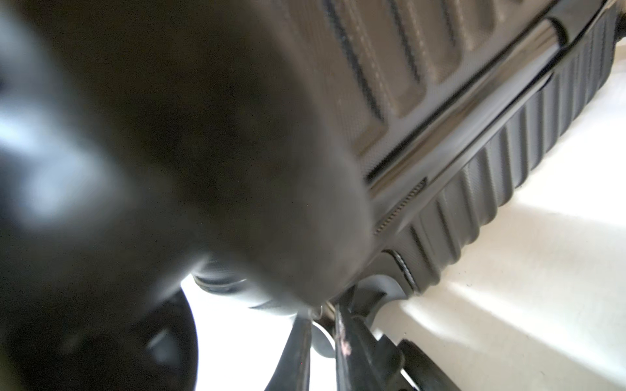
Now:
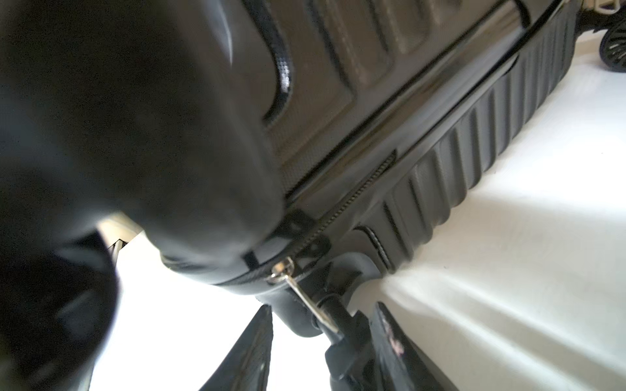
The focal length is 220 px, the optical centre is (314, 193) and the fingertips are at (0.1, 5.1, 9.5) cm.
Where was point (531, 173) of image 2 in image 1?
[566, 188]
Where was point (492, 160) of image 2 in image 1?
[524, 176]
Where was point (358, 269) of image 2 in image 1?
[382, 290]
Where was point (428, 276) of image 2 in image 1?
[454, 297]
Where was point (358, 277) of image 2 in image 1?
[382, 298]
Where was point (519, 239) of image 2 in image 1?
[549, 258]
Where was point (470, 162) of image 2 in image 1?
[500, 180]
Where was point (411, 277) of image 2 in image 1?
[437, 298]
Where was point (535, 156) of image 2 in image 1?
[570, 170]
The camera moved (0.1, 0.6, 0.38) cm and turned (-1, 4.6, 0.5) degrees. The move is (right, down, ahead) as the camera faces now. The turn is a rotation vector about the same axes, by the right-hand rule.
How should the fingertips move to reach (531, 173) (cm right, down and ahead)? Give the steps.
Match in image 1: (566, 188)
Lens distortion: small, but non-square pixels can throw off triangulation
Depth by eye: about 15.8 cm
Right of the camera = (x - centre x) * depth / focal length = (531 - 314) * 15.8 / 220 = 15.6 cm
Down from the camera = (y - centre y) * depth / focal length = (173 - 193) * 15.8 / 220 = -1.4 cm
Offset = (right, down, depth) - fingertips = (15.6, -1.4, 15.8) - (0.1, 5.1, 9.5) = (15.5, -6.5, 6.3) cm
If I closed now, would that point be between the fingertips? no
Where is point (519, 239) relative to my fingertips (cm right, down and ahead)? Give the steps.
Match in image 1: (549, 258)
Lens distortion: small
Without the rotation = (549, 258) rotated by (1, -4.6, -0.5) degrees = (514, 247)
Parallax in y = 247 - 239 = 8 px, too small to triangulate
Depth by eye: about 13.9 cm
Right of the camera = (x - centre x) * depth / focal length = (519 - 314) * 13.9 / 220 = 13.0 cm
Down from the camera = (y - centre y) * depth / focal length = (239 - 193) * 13.9 / 220 = 2.9 cm
Offset = (right, down, depth) - fingertips = (13.0, 2.9, 13.9) - (0.1, 5.1, 9.5) = (12.9, -2.2, 4.4) cm
If I closed now, would that point be between the fingertips? no
